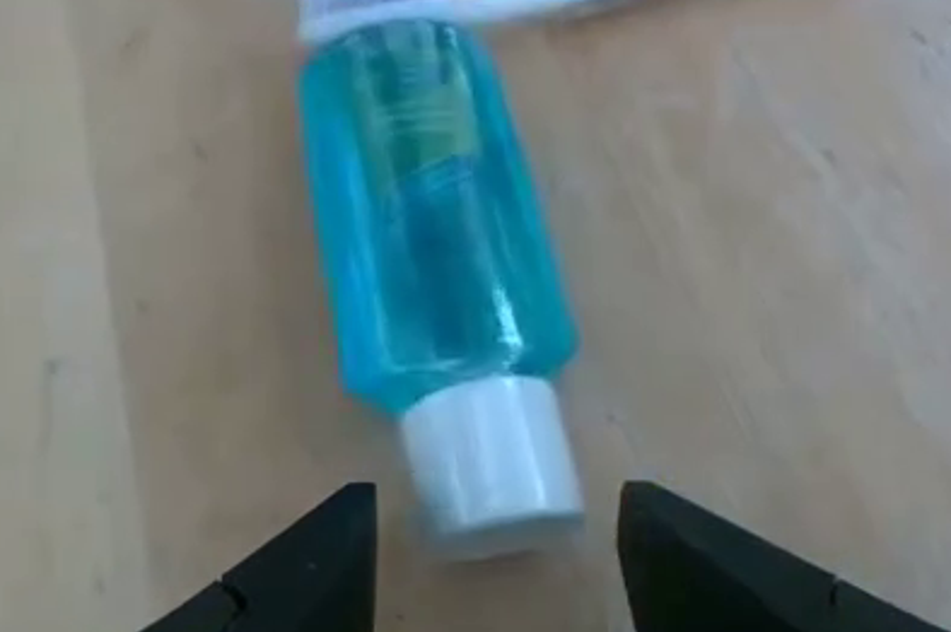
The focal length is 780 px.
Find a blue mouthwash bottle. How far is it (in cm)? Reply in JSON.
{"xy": [454, 329], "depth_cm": 11.0}
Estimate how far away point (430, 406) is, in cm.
10.8
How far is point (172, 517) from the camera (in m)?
0.123
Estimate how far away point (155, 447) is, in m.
0.127
